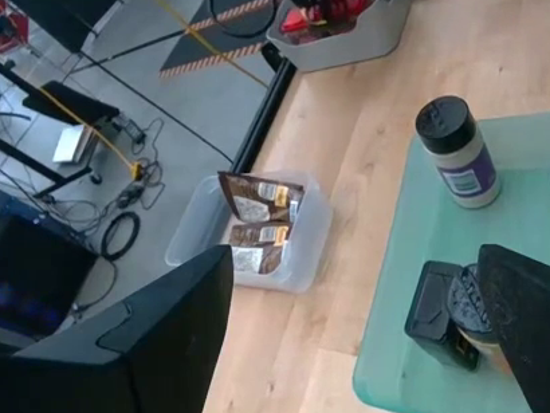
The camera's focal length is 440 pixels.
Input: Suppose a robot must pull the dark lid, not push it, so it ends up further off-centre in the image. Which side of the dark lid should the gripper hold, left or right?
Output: right
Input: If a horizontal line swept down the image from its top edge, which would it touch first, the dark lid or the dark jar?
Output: the dark lid
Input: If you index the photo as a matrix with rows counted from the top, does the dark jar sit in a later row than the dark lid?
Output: yes
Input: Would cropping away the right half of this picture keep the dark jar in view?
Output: no
